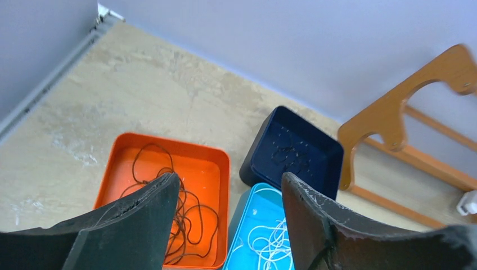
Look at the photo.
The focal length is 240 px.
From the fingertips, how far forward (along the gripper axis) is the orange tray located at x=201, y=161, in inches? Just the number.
7.5
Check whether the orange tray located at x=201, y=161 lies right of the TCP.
no
